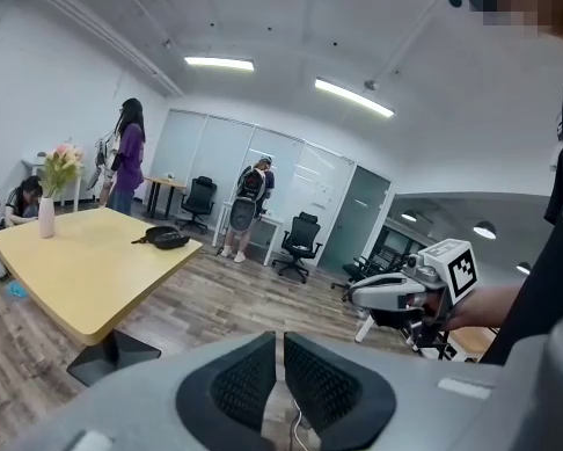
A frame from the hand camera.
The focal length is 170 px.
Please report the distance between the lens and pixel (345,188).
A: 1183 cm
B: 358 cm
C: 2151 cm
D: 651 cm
B
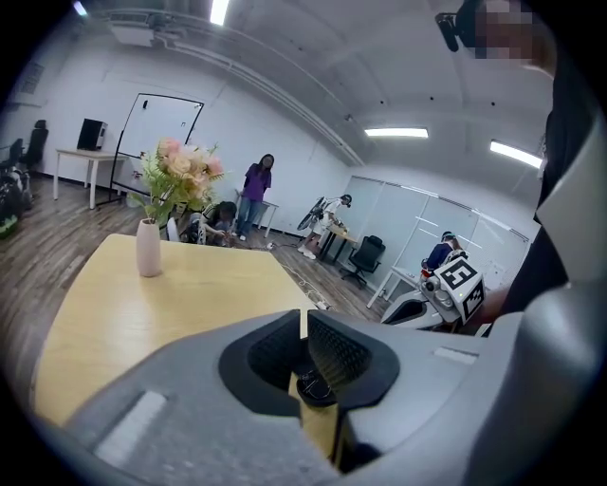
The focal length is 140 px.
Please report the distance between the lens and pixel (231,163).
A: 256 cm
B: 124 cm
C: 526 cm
A
